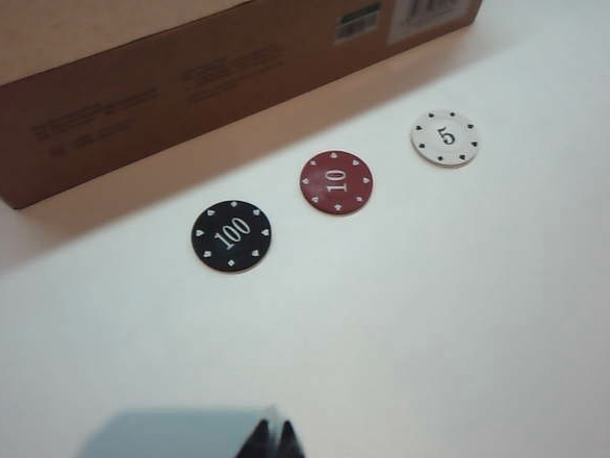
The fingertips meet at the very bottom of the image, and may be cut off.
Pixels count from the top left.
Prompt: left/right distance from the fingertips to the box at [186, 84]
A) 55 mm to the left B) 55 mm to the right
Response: A

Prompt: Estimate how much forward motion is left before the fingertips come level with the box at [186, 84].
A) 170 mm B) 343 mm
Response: A

